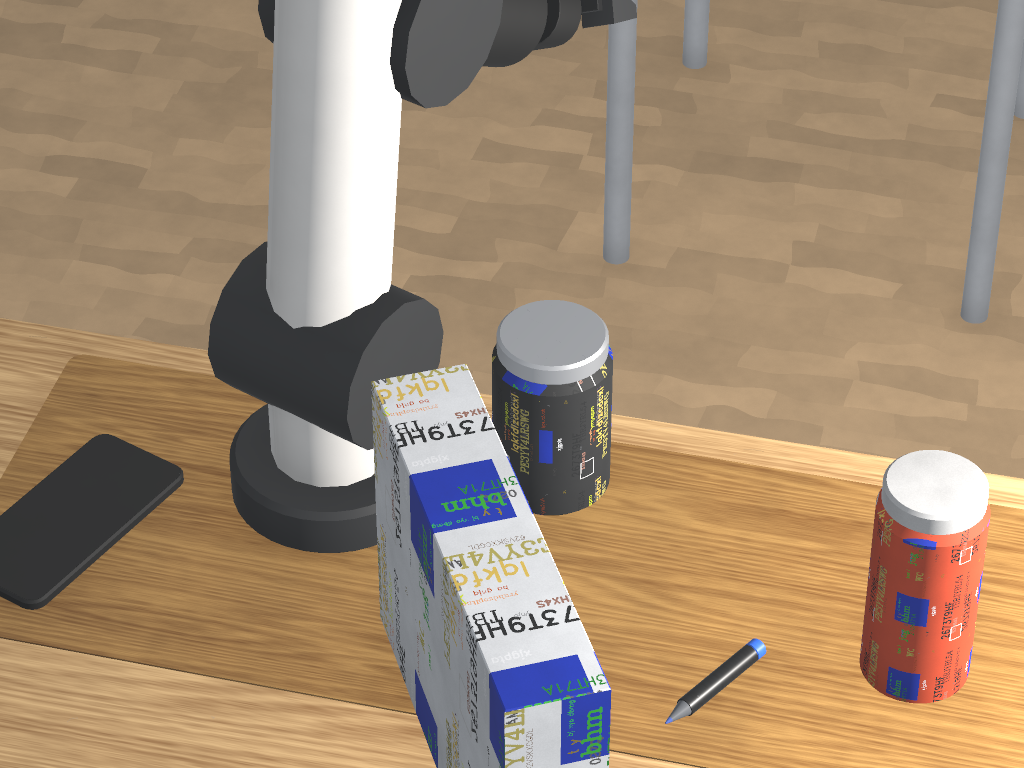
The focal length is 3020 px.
- camera to the marker distance pls
(Unit: centimetres)
- 180 centimetres
- Tell me how wide the jar at <925, 576> is. (Unit: centimetres)
- 6 centimetres
- Work out how far the marker at <718, 680> is from the box at <476, 589>. (Unit: centimetres)
- 25 centimetres
- Who's closer to the camera, the phone or the box?
- the box
- Where along the depth axis is the jar at <925, 576>, counting from the camera? (Unit: centimetres)
- 172 centimetres
